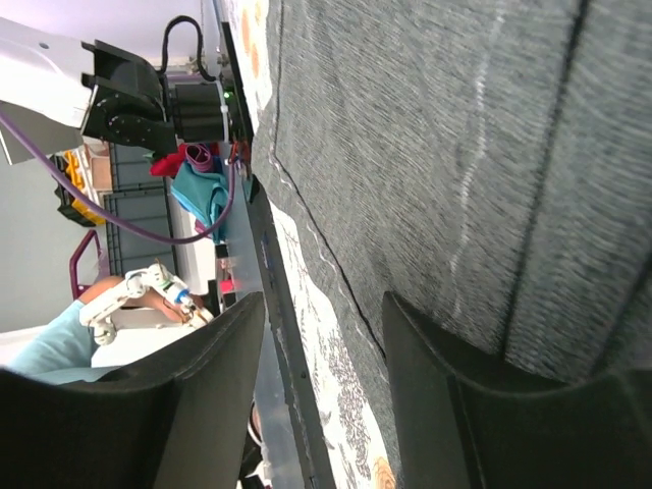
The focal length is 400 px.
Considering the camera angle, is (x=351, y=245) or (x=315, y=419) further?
(x=315, y=419)

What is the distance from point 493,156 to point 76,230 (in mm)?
2782

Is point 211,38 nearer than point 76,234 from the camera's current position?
Yes

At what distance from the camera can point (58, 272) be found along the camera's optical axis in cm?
228.1

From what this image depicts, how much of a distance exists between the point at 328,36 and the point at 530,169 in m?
0.122

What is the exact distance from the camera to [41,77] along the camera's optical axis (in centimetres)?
32.5

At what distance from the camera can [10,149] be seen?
3.043 ft

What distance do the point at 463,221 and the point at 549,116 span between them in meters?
0.033

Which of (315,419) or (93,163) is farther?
(93,163)

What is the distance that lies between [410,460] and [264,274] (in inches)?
13.46

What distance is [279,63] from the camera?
0.755ft

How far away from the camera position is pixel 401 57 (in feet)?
0.378

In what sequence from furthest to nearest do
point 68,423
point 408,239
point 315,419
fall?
point 315,419, point 408,239, point 68,423

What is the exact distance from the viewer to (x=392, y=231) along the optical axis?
13.5 cm

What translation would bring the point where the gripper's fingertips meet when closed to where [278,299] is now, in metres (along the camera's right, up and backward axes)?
(-0.044, -0.028, -0.231)

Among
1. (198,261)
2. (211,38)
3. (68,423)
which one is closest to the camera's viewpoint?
(68,423)

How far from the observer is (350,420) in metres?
0.228

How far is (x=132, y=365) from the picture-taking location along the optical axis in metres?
0.081

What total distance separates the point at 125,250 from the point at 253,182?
2121 millimetres

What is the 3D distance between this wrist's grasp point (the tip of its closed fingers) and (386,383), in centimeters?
4.3

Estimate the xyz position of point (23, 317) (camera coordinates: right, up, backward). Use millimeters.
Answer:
(-1653, -374, -2162)

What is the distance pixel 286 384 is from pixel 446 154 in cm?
34.6

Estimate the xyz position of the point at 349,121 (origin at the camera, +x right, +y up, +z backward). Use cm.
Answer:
(0.9, 5.0, -15.7)

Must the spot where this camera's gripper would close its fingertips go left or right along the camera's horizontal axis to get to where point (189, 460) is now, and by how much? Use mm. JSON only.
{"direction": "left", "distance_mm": 23}

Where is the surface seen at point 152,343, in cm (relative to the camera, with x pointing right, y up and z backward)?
(-44.4, -24.2, -101.4)

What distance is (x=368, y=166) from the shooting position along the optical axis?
5.76 inches

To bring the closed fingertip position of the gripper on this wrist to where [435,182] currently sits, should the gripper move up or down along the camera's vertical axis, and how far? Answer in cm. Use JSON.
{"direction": "up", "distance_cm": 3.7}
